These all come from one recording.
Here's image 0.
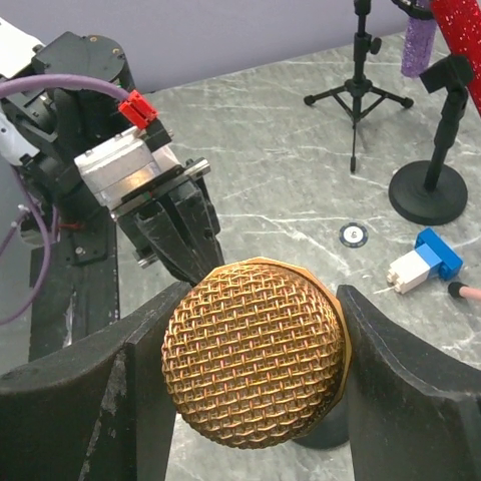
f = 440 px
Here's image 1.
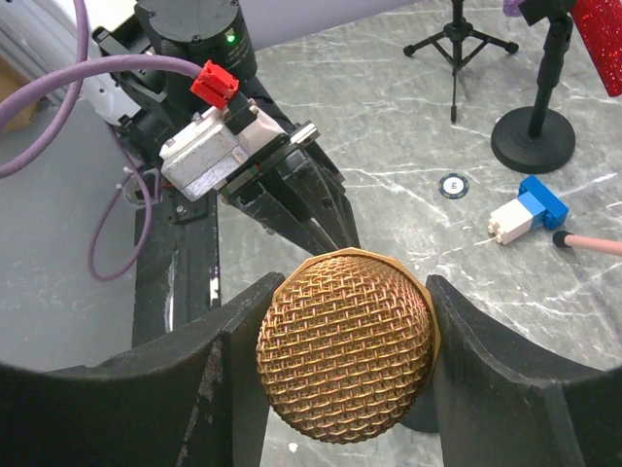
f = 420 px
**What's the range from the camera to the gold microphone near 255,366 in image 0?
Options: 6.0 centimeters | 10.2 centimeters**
10.2 centimeters

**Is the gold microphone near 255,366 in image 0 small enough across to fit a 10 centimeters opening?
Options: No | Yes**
Yes

